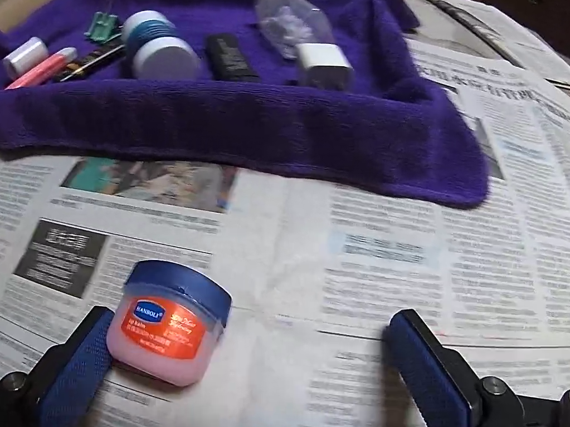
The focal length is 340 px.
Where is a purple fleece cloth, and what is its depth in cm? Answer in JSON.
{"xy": [393, 136], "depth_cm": 13.6}
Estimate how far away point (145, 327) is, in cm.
9.5
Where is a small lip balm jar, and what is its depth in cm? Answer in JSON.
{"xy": [170, 319], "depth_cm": 9.7}
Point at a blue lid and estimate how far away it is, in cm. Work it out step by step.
Location: (176, 277)
Edge pixels: (134, 265), (230, 307)
Size in the image = sqrt((230 - 134)^2 + (307 - 265)^2) = 105 px
Actual size ≈ 3.4 cm
Distance = focal length * actual size / size in the image = 340 * 3.4 / 105 = 11.0 cm
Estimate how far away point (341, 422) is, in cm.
9.5
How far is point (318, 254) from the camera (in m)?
0.134
